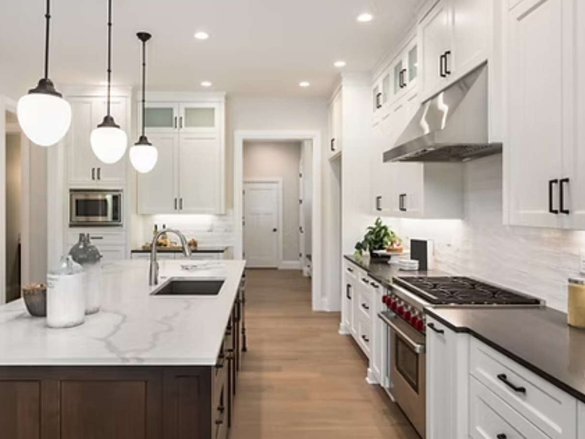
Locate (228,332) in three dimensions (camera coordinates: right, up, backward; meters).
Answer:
(-0.35, -0.62, -2.45)

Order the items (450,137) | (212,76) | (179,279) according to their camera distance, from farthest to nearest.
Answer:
(212,76) > (179,279) > (450,137)

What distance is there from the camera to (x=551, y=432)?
136 centimetres

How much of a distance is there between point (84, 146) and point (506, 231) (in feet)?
15.3

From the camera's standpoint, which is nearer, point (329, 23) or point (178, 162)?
point (329, 23)

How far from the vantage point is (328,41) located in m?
3.95

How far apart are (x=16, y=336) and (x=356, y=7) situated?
2984 mm

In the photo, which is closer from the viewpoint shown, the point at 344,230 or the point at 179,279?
the point at 179,279

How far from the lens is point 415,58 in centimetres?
349

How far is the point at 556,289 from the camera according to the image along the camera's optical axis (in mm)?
2212

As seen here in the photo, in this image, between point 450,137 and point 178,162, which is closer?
point 450,137

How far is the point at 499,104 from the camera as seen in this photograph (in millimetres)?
2234

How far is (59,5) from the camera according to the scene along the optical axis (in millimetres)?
3167

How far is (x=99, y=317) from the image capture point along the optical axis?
1.99 metres

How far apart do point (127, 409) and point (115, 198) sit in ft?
13.7

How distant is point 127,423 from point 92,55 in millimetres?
3842

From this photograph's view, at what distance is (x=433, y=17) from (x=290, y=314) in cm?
390

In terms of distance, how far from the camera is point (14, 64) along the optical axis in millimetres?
4443

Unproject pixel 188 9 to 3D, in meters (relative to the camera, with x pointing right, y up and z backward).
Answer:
(-0.76, 1.54, -3.24)

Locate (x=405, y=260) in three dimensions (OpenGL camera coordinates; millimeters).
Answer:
(958, -351, -3847)

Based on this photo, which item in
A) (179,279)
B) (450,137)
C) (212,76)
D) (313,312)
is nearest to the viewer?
(450,137)

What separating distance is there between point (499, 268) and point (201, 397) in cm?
199

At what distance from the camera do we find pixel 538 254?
7.72ft
